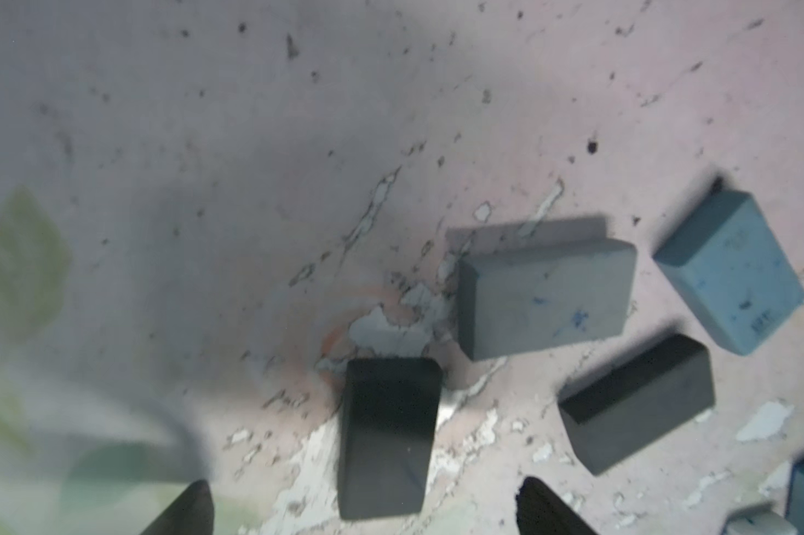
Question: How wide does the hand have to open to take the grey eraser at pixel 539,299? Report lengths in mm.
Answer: 25 millimeters

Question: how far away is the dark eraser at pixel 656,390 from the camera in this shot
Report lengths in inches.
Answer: 4 inches

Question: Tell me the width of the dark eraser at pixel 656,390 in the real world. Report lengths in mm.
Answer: 24 millimeters

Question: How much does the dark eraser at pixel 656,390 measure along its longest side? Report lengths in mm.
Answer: 46 millimeters

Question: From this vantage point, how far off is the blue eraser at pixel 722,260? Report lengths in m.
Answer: 0.10 meters

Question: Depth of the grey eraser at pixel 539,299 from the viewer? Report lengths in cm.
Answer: 9 centimeters

